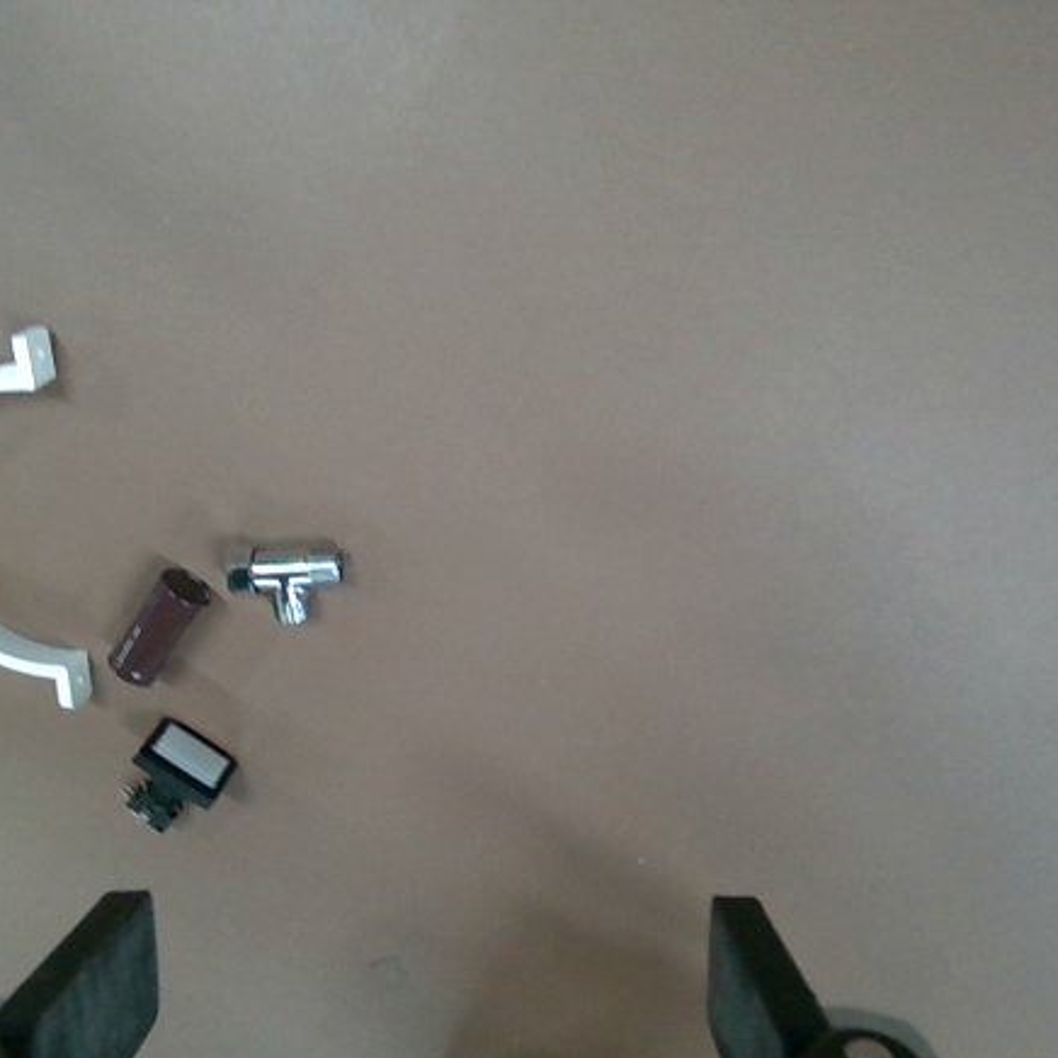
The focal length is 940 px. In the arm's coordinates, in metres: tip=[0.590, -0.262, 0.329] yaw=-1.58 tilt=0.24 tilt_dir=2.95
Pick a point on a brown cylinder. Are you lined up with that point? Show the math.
Brown cylinder: at (156, 624)
Going straight down, the gripper lands at: (497, 507)
Gap right in the image: about -0.177 m
Gap up in the image: about -0.057 m
Image right, in the arm's axes = (cos(yaw), sin(yaw)) = (cos(-1.58), sin(-1.58)) = (-0.009, -1.000)
Image up, in the arm's axes = (-sin(yaw), cos(yaw)) = (1.000, -0.009)
Move = gap right * image right + gap up * image up = -0.177 * (-0.009, -1.000) + (-0.057) * (1.000, -0.009) = (-0.055, 0.178) m
Goal = tip + move = (0.590, -0.262) + (-0.055, 0.178) = (0.535, -0.084) m
Length of the move = sqrt((-0.055)^2 + 0.178^2) = 0.186 m
Lined up (within 0.02 m)? 0.186 >= 0.02, so no
